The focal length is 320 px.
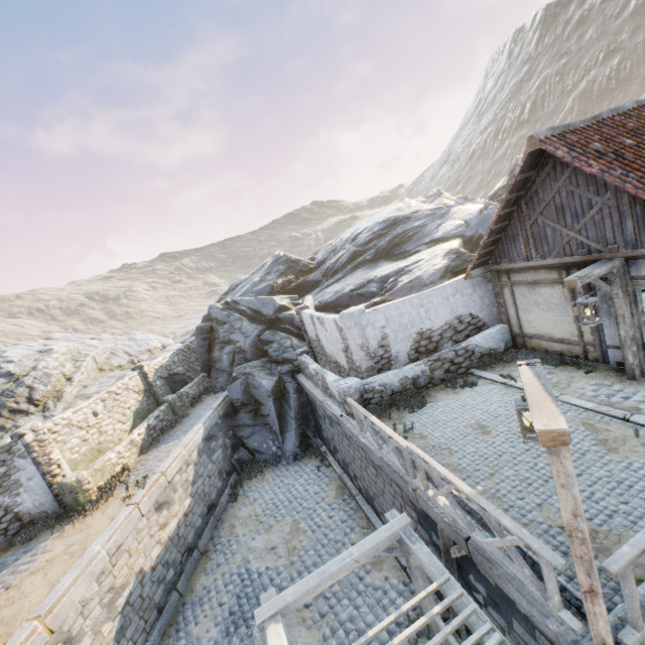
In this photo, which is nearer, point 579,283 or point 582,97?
point 579,283

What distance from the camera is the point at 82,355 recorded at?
21.5m

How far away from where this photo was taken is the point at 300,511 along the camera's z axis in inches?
471

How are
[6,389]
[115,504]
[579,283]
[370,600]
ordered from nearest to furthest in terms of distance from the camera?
[579,283] < [370,600] < [115,504] < [6,389]

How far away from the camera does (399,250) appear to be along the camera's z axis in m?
23.1

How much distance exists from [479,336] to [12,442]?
1560cm

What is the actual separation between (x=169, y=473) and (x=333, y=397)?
6.39 m

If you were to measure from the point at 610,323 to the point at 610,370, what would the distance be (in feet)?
4.31

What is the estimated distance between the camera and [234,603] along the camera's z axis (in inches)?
370

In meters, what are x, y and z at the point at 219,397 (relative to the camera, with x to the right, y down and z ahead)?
(-5.60, 4.07, 17.47)

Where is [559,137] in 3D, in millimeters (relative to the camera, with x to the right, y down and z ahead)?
(5054, -3938, 6867)

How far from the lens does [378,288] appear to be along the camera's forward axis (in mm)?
18641

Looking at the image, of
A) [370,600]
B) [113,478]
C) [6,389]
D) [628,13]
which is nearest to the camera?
[370,600]

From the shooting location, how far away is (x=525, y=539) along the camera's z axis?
154 inches

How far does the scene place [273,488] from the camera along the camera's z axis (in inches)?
544

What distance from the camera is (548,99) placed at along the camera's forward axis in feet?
253

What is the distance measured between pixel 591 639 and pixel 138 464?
1399 cm

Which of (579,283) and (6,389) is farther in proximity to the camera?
(6,389)

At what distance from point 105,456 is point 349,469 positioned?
9295mm

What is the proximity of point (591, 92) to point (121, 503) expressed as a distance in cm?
10230

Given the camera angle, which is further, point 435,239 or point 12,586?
point 435,239

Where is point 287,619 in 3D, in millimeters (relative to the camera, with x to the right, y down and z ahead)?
(-910, 7765, 8438)

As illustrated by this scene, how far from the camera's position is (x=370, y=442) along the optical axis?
8.61 m
